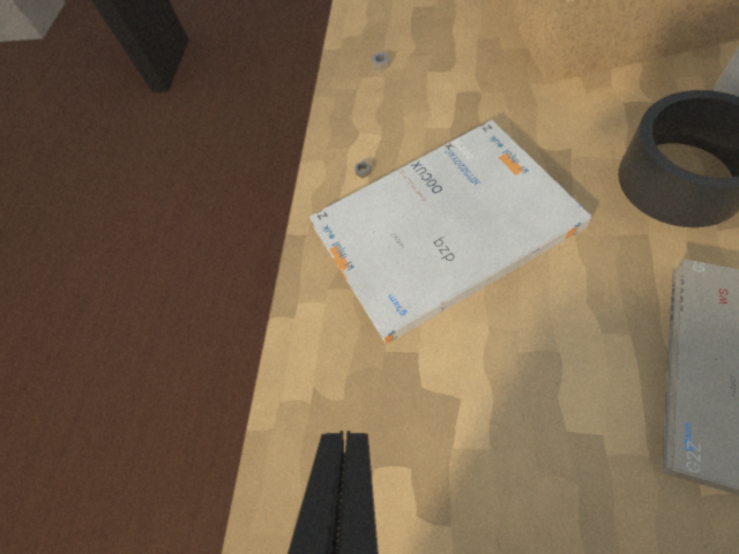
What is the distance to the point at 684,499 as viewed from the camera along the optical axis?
275 mm

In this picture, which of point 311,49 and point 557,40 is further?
point 311,49

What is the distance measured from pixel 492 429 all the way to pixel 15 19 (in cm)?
266.4

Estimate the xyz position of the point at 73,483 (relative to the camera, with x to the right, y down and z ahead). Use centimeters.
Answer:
(-73.3, 51.0, 116.3)

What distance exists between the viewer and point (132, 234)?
151.3cm

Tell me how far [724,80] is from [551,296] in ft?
0.757

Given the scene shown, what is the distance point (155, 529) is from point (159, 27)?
1687 mm

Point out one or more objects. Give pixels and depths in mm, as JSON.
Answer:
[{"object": "book", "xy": [446, 227], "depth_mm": 366}, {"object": "nut", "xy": [360, 166], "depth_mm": 422}]

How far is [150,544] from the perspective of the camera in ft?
3.525

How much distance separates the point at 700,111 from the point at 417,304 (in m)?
0.265

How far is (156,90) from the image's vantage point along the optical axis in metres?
1.818

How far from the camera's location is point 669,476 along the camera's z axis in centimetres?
28.1

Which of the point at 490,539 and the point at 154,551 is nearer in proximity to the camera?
the point at 490,539

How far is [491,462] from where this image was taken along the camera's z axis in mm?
298

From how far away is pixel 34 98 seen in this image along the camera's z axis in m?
1.920

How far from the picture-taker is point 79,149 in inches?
68.46

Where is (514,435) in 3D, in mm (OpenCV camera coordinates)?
(93, 102, 303)
